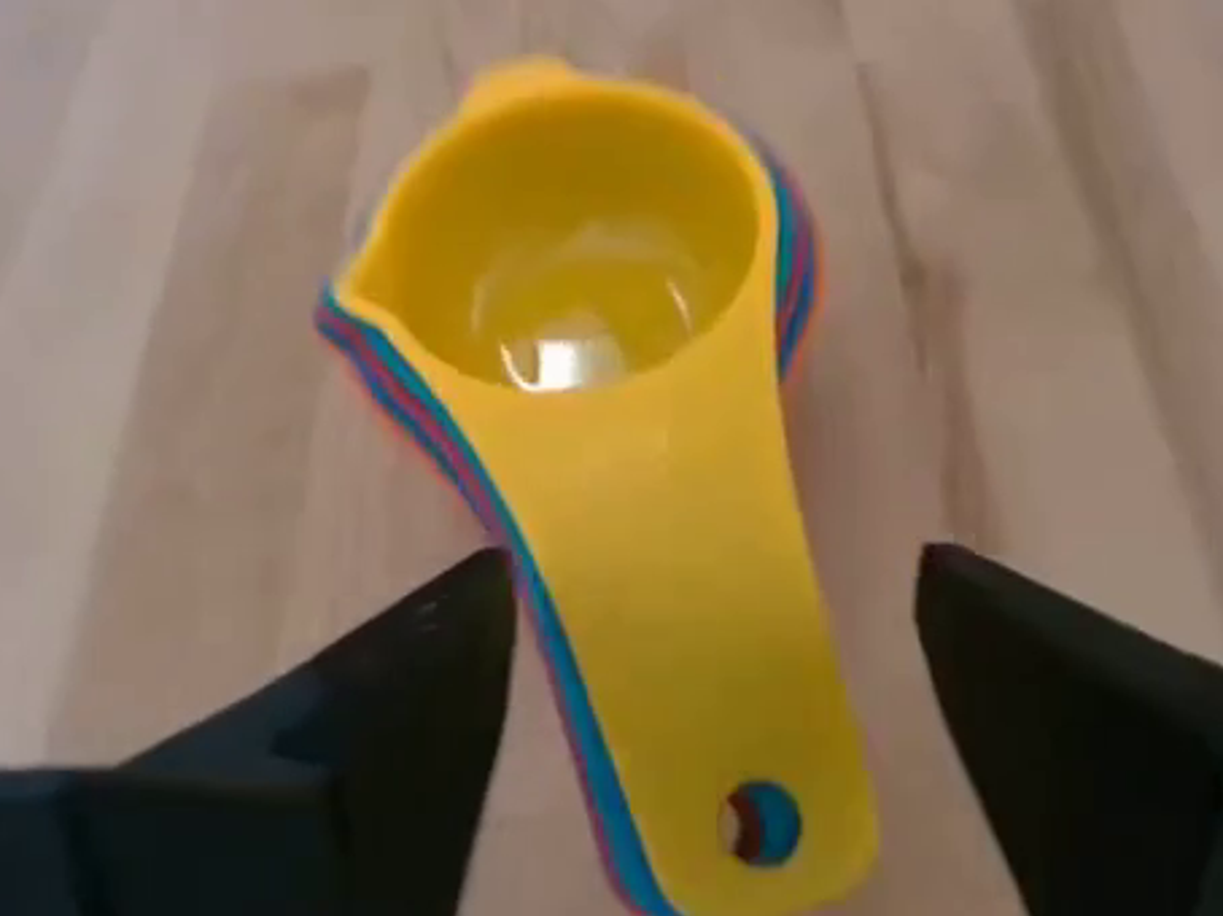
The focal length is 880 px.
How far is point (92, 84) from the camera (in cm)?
26.4
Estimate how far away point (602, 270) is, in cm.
15.8
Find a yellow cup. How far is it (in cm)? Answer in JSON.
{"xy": [567, 305], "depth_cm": 15.6}
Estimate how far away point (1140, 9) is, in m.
0.237
